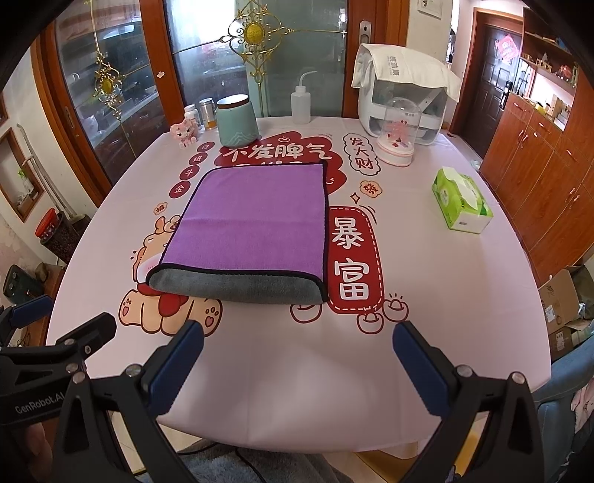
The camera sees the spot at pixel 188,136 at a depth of 596 mm.
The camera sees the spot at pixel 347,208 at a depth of 424 mm.
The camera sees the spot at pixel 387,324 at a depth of 297 mm.
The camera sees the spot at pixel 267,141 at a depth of 586 mm.
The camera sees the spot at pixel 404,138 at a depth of 472 mm.
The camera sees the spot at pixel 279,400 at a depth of 245 mm.
